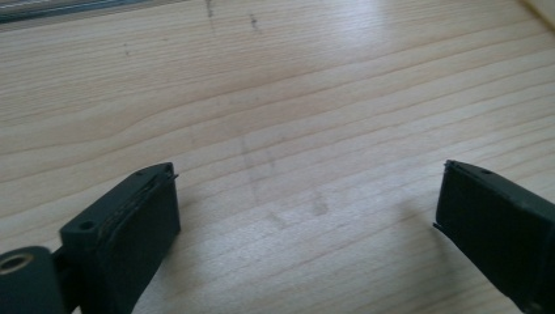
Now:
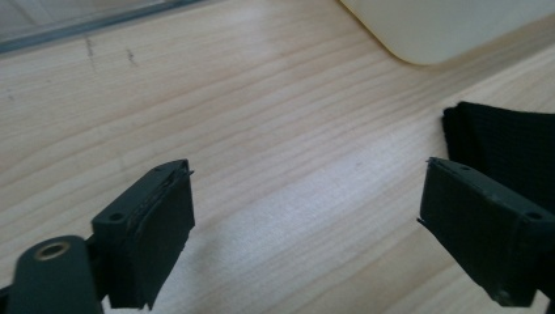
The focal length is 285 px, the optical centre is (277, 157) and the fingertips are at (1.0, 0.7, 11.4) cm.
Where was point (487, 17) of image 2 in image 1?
out of view
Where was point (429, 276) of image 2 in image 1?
out of view
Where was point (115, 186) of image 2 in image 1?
[235, 171]
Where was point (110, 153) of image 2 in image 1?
[230, 130]
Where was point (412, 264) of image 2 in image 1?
out of view
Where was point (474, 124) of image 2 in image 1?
out of view
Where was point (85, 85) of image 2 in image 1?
[204, 48]
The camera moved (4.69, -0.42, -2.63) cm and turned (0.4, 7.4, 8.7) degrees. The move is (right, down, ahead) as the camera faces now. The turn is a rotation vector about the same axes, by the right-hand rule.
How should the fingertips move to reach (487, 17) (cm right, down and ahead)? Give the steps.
Same point in image 1: out of view, so can't triangulate
Depth by eye ~ 15.6 cm
Right of the camera = (x - centre x) * depth / focal length = (487 - 277) * 15.6 / 285 = 11.5 cm
Down from the camera = (y - centre y) * depth / focal length = (17 - 157) * 15.6 / 285 = -7.7 cm
From the fingertips = (right, down, depth) - fingertips = (11.5, -7.7, 15.6) - (1.0, 0.7, 11.4) = (10.5, -8.4, 4.2) cm
Between the fingers? no
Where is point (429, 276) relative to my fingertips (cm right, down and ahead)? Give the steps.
Same point in image 1: out of view, so can't triangulate
Depth by eye ~ 12.2 cm
Right of the camera = (x - centre x) * depth / focal length = (429 - 277) * 12.2 / 285 = 6.5 cm
Down from the camera = (y - centre y) * depth / focal length = (276 - 157) * 12.2 / 285 = 5.1 cm
From the fingertips = (right, down, depth) - fingertips = (6.5, 5.1, 12.2) - (1.0, 0.7, 11.4) = (5.5, 4.4, 0.8) cm
Between the fingers? no
